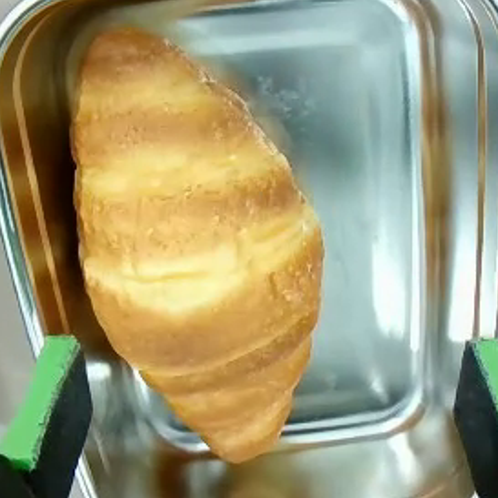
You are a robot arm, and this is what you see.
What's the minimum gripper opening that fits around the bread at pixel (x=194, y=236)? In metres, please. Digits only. 0.07
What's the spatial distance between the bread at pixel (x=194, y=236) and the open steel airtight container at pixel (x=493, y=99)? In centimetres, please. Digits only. 8
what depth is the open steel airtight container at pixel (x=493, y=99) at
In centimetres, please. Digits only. 16
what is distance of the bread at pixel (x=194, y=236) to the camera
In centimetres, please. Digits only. 16
